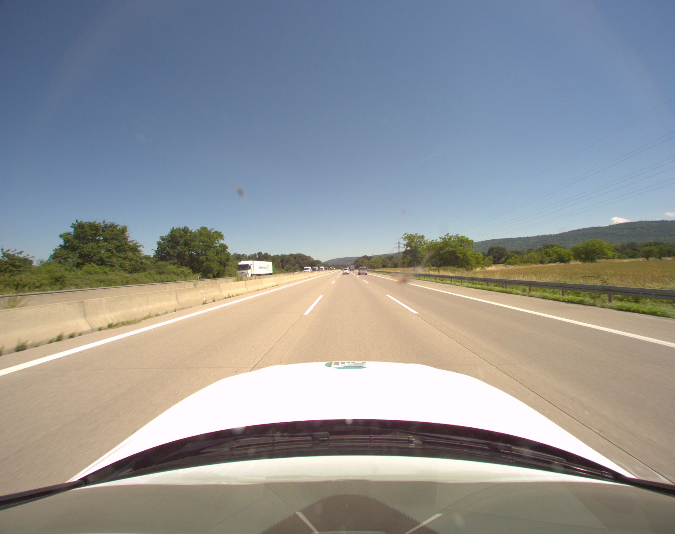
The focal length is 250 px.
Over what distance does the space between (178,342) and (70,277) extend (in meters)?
38.3

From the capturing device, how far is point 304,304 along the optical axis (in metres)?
10.9

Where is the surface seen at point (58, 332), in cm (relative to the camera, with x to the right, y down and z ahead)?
(-649, 151, 578)

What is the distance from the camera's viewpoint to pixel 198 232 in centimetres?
5754

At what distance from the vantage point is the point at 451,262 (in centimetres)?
5338

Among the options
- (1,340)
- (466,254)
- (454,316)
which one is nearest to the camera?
(1,340)

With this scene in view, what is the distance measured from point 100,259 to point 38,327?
4309 cm

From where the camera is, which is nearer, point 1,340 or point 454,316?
point 1,340

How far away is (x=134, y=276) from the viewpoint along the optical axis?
38698 mm

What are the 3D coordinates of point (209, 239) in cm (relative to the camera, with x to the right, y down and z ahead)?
(-3169, -610, 6014)

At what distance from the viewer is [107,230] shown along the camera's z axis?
40.6 m

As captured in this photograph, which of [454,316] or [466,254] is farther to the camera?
[466,254]

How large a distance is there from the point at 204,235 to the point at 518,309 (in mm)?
62067

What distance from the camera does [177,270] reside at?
50.3 meters

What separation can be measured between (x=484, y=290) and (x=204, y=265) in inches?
2186

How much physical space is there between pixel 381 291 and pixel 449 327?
1034 centimetres

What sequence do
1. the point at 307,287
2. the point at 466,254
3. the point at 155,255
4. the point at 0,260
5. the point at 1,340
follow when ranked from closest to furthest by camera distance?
the point at 1,340, the point at 307,287, the point at 0,260, the point at 466,254, the point at 155,255

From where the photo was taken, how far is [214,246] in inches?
2342

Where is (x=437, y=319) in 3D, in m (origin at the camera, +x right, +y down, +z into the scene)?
(2.81, 1.56, 7.41)

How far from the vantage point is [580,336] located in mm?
5348

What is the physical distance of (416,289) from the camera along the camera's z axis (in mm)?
17738

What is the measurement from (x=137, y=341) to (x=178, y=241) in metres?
58.2

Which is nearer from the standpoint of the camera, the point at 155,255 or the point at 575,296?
the point at 575,296
